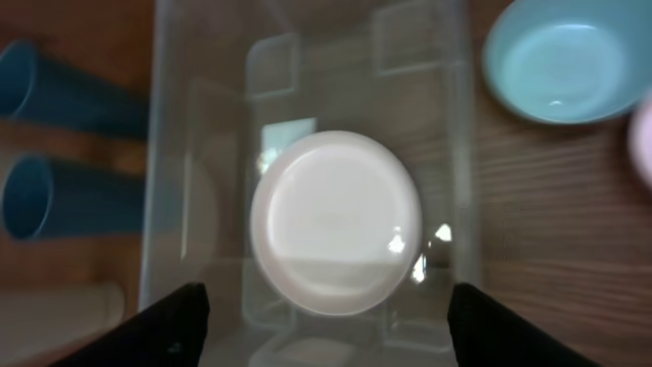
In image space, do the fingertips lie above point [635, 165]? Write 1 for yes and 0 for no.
0.
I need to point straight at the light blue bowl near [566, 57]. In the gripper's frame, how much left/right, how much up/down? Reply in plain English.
In the end effector's frame, pointing the fingers straight at the light blue bowl near [566, 57] calls for a shift of 8.6 in right and 2.0 in up.
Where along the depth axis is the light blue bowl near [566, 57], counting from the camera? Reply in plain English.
The light blue bowl has a depth from the camera of 11.6 in.
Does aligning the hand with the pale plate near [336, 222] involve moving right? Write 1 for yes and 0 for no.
1
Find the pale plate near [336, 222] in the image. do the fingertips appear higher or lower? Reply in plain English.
The fingertips are lower in the image.
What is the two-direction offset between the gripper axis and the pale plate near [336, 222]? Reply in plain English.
To line the gripper up with the pale plate near [336, 222] in its own frame, it should move 0.5 in right and 4.4 in down.
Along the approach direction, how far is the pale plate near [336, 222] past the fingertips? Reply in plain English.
Along the tool axis, the pale plate near [336, 222] sits beyond the tool tip by 8.9 in.
